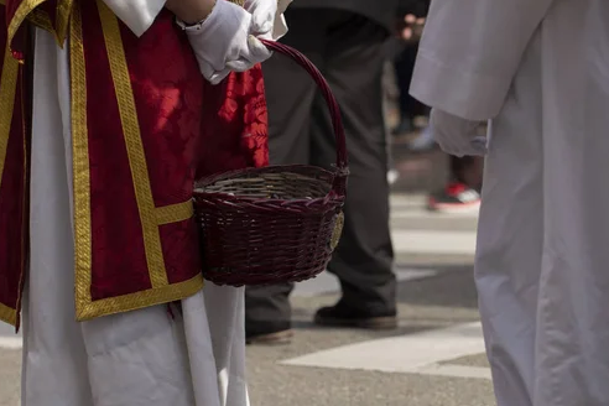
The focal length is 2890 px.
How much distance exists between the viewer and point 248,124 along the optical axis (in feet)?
19.7

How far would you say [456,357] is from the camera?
9.57 m

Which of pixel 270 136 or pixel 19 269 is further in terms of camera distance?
pixel 270 136

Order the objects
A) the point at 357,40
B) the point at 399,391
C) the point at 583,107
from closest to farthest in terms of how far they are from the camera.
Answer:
1. the point at 583,107
2. the point at 399,391
3. the point at 357,40

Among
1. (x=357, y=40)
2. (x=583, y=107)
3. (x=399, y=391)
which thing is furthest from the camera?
(x=357, y=40)

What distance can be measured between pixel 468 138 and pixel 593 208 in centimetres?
48

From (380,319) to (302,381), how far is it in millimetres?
1634

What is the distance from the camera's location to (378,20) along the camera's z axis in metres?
10.2

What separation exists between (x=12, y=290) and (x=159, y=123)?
21.3 inches

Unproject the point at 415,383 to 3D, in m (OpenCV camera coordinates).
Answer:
(0.34, 0.55, 8.79)

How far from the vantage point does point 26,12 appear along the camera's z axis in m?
5.24

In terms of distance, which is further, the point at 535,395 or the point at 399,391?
the point at 399,391

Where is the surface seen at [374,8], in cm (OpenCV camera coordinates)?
(24, -68, 1011)

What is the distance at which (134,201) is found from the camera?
548cm

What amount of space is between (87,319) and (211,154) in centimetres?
58

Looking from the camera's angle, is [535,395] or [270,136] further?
[270,136]

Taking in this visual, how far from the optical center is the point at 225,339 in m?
6.08

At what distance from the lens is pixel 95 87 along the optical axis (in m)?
5.43

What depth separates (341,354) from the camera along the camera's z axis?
31.8ft

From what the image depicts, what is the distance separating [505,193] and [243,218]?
1.66ft

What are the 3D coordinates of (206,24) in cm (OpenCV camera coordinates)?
(-18, -33, 541)

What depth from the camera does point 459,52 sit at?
18.0 ft

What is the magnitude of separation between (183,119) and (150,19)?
1.05ft
